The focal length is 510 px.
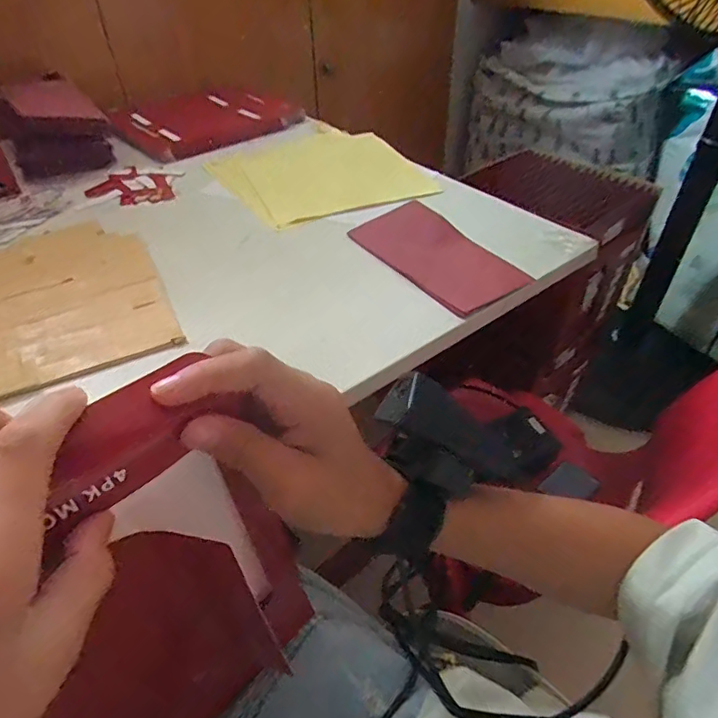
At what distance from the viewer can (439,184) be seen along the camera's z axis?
66.6 centimetres

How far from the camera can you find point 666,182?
127.9cm

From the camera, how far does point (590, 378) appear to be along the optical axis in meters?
1.24

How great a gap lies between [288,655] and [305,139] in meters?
0.72

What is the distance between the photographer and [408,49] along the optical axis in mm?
1391

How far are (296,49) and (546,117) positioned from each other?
2.101ft

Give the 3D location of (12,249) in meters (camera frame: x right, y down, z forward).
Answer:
(-0.355, -0.112, 0.521)

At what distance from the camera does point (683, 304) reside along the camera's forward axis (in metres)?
1.15

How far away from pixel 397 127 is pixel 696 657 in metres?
1.63

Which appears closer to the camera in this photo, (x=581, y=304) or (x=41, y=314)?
(x=41, y=314)

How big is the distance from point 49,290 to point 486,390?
554 mm

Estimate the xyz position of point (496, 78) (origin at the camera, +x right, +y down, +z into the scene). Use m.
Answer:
(0.355, -0.723, 1.309)

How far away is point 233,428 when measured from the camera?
20.5 cm

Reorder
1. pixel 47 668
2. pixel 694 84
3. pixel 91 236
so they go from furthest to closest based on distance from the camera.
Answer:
pixel 694 84
pixel 91 236
pixel 47 668

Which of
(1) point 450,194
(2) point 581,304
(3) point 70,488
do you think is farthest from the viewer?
(2) point 581,304

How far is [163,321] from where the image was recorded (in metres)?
0.44

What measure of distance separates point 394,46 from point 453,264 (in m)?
1.17

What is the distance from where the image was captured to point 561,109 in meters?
1.22

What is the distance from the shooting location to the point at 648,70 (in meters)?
1.09

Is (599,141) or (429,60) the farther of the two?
(429,60)

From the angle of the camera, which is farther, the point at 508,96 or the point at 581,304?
the point at 508,96

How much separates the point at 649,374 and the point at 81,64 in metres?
1.27

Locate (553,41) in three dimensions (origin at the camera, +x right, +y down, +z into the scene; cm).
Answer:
(48.0, -78.5, 125.6)
